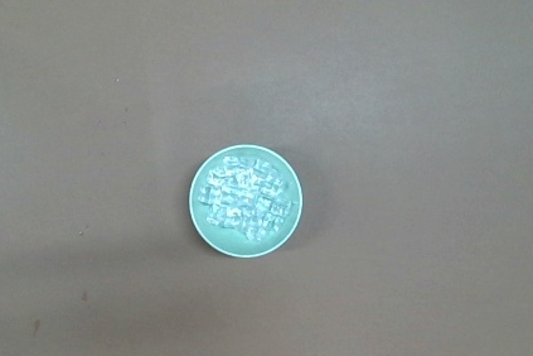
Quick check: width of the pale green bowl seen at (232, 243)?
I'd estimate 134mm.
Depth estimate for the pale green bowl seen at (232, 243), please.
Close to 605mm.
